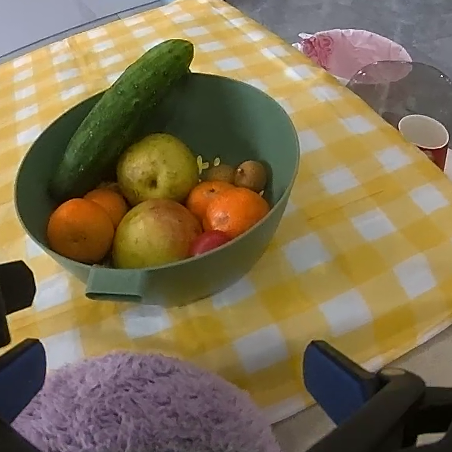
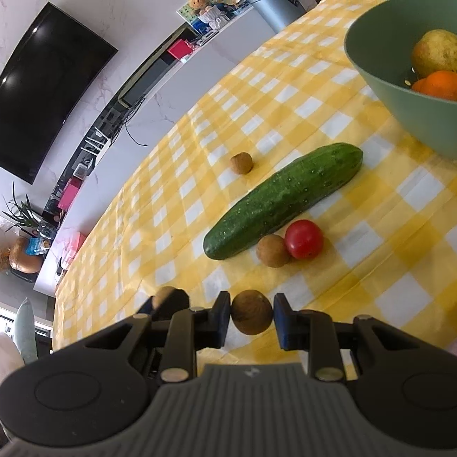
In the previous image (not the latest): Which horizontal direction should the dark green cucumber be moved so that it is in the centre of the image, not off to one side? Right
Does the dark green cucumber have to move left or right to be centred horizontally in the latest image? Left
